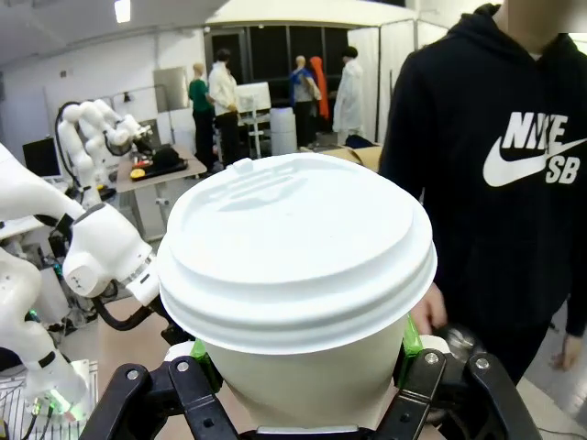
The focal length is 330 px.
**Question:** how far between the point at 511,24 and the point at 269,134
[A] 490 centimetres [B] 716 centimetres
**Answer:** A

**Question:** Give the depth of the point at 144,90 relative to the camera.
[A] 949 centimetres [B] 533 centimetres
**Answer:** B

**Question:** i need the depth for the point at 566,97
[A] 45 centimetres [B] 32 centimetres
**Answer:** B

**Question:** how far away is the point at 12,204 from the point at 317,95
[A] 1126 centimetres [B] 553 centimetres
**Answer:** B

